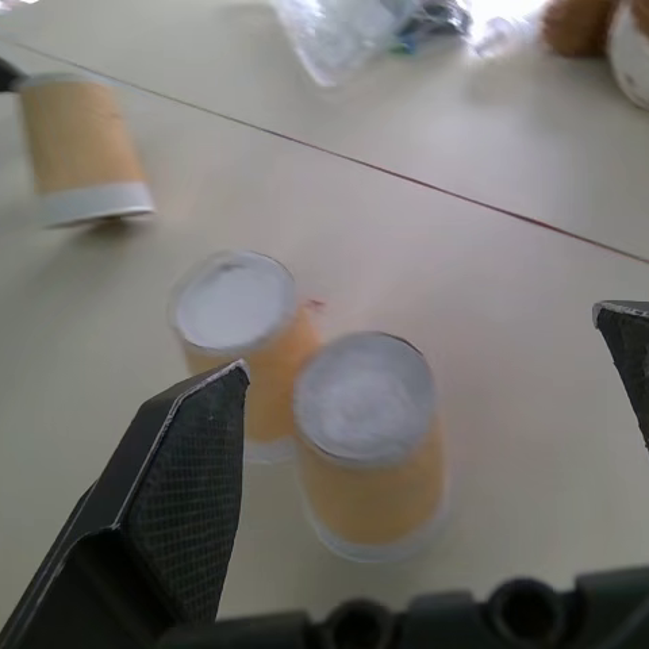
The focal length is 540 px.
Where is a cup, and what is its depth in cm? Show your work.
Pixel: (89, 176)
Edges: (69, 73), (98, 218)
Span in pixels = √((98 − 69)² + (218 − 73)²) = 148 px
Real span ≈ 9.1 cm
Depth = focal length × real span ÷ span in pixels = 540 × 9.1 ÷ 148 = 33.2 cm
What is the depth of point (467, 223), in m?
0.367
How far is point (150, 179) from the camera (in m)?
0.400
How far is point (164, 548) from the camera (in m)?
0.065
